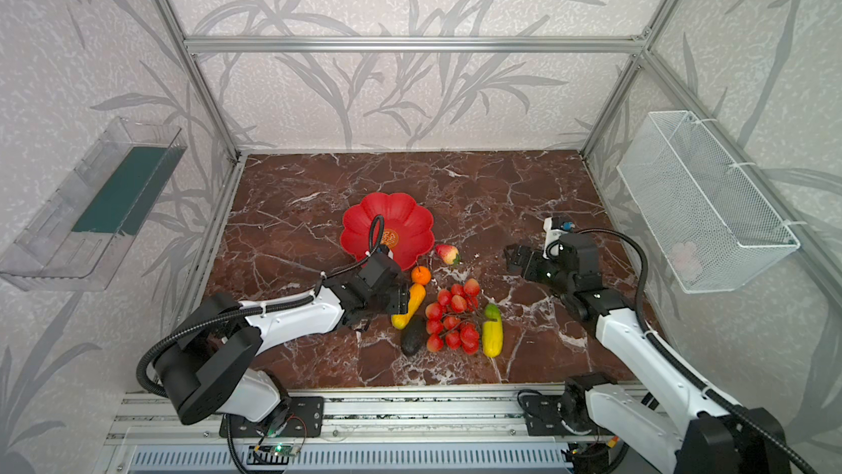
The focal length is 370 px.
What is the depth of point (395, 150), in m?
1.278
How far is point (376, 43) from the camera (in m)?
0.967
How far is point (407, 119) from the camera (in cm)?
118.8
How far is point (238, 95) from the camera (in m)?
1.102
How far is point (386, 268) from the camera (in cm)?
68.6
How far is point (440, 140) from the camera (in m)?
1.247
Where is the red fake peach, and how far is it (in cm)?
(450, 254), 94.9 cm
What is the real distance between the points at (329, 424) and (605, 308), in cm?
57.1
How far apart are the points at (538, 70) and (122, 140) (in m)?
1.052
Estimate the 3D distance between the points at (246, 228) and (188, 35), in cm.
52.7
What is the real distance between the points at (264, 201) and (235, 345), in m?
0.716
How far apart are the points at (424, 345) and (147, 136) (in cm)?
80.9
